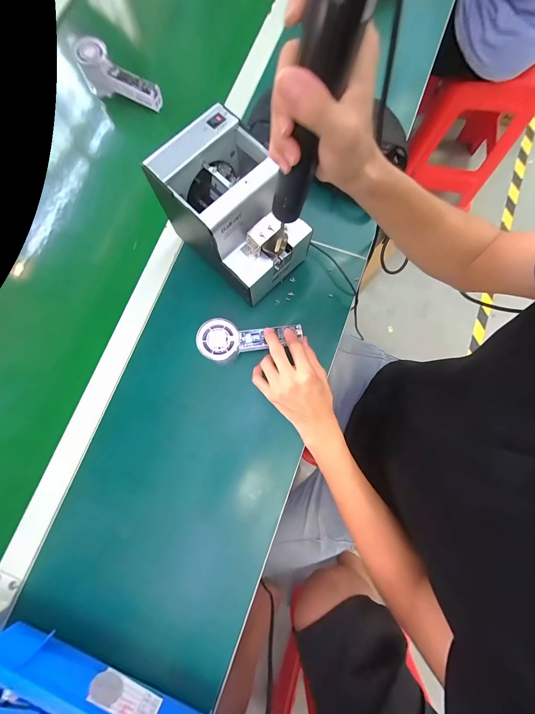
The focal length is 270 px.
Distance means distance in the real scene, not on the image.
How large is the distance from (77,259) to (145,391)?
0.939 feet

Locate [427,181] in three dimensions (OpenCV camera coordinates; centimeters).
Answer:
(72.2, -79.2, 122.8)

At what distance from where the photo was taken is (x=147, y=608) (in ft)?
1.39

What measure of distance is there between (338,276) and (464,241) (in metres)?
0.17

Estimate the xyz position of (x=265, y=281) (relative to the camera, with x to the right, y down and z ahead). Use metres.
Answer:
(-0.003, -0.113, 0.409)

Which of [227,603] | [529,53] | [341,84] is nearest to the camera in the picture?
[341,84]

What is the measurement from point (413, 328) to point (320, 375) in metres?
1.13

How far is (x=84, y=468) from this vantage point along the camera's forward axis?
50.0 cm

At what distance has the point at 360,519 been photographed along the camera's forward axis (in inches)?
13.78

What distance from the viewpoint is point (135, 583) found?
44.4 centimetres

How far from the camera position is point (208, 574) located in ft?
1.64

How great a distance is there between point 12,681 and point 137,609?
0.498ft

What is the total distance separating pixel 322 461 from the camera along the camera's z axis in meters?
0.37

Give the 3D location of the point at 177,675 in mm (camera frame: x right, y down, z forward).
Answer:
(-121, 427, 365)

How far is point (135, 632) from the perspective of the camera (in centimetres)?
38.9

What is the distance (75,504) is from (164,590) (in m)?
0.21

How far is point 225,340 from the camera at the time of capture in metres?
0.37

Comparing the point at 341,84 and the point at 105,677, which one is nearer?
the point at 341,84

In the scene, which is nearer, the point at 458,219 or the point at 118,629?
the point at 458,219

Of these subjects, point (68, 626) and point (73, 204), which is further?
point (73, 204)

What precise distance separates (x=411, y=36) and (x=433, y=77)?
308mm

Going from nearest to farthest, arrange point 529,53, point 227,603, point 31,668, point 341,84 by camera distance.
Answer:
point 341,84 < point 31,668 < point 227,603 < point 529,53

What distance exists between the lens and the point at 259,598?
961 mm
